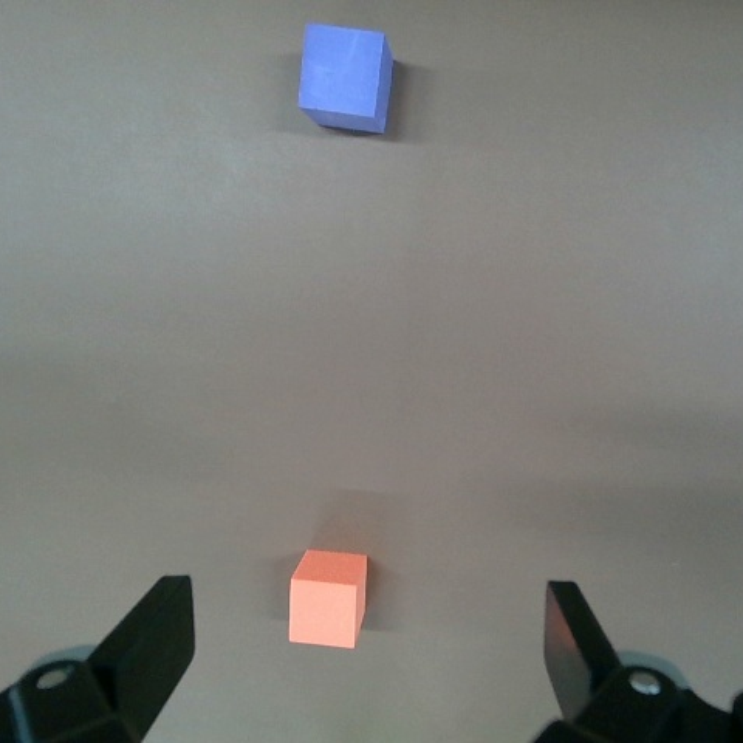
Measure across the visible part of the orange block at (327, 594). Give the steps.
Real size ≈ 8.3 cm
Edge pixels: (323, 643), (332, 551)
Apparent size = √((332 - 323)² + (643 - 551)²) = 92 px
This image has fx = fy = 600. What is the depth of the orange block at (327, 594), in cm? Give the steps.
Distance from the camera = focal length · real size / apparent size = 600 · 8.3 / 92 = 54.1 cm
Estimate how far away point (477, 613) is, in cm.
59.0
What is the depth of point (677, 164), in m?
0.498
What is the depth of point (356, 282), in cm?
53.5
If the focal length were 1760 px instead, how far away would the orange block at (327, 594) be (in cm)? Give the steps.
Distance from the camera = focal length · real size / apparent size = 1760 · 8.3 / 92 = 158.8 cm
